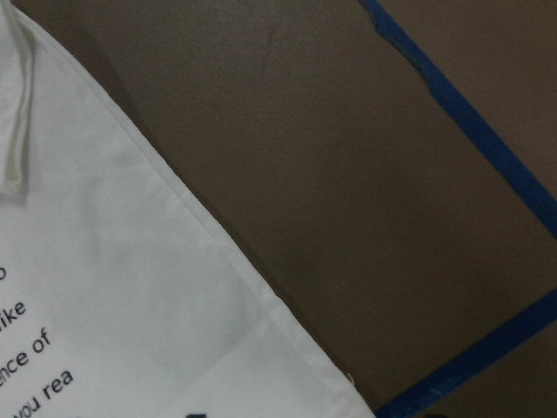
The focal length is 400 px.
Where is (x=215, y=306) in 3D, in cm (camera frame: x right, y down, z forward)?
(-3.0, 4.6, 18.8)

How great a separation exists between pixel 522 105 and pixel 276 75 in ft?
0.366

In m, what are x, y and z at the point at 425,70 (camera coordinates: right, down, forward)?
(0.066, -0.062, 0.184)

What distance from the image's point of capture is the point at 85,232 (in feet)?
0.675

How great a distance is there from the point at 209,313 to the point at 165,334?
0.024 meters

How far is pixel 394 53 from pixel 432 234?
85mm

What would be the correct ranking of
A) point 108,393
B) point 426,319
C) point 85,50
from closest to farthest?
point 426,319, point 108,393, point 85,50

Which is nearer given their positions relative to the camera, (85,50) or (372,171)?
(372,171)

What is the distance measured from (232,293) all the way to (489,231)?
0.116 m

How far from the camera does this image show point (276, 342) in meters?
0.181

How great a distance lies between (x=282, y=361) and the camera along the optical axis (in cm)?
18.0

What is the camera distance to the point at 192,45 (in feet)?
0.682

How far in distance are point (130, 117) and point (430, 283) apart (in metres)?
0.168

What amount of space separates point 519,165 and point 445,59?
0.057m

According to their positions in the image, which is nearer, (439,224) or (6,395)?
(439,224)

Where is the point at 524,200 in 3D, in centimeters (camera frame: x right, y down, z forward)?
(10.3, -0.3, 17.0)

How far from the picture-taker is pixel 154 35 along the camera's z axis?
0.213 meters

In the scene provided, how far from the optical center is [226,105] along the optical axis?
0.201 m

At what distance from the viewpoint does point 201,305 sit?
7.46 inches

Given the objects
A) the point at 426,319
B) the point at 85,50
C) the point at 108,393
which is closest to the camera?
the point at 426,319

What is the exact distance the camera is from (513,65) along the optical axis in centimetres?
17.6

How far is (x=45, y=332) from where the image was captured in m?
0.203
